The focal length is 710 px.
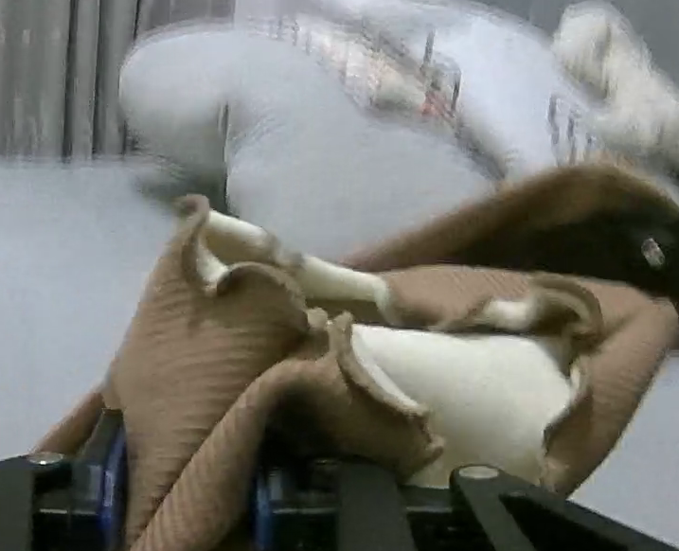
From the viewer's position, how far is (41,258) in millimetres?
818

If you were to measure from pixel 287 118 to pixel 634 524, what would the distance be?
58.3cm

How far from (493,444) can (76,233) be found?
36.01 inches

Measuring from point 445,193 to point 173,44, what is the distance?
647mm

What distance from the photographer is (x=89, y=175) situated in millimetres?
1355

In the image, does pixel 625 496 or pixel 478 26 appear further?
pixel 478 26

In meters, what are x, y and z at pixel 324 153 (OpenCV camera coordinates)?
(-0.015, -0.133, 0.768)

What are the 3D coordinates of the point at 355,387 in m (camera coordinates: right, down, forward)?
(0.003, 0.017, 0.105)

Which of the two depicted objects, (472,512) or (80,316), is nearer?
(472,512)

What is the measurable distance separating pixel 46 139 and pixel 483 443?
2.424 metres

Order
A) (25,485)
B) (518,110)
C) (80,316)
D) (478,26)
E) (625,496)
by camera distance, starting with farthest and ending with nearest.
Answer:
(478,26) > (518,110) > (80,316) > (625,496) > (25,485)

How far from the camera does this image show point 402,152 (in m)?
0.741

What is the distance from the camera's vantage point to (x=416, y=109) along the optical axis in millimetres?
791

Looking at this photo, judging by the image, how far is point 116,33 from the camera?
2.266 m

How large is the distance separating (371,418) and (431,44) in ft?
2.782

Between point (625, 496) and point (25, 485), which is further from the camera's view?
point (625, 496)

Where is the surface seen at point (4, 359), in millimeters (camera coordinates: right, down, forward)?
(-280, 73, 542)

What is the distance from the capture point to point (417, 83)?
813 mm

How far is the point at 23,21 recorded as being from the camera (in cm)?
208.7

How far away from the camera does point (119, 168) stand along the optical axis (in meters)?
1.456

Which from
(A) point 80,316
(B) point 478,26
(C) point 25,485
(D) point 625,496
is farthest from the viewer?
(B) point 478,26

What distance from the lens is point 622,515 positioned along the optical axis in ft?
1.483

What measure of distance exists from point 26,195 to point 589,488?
1012 mm
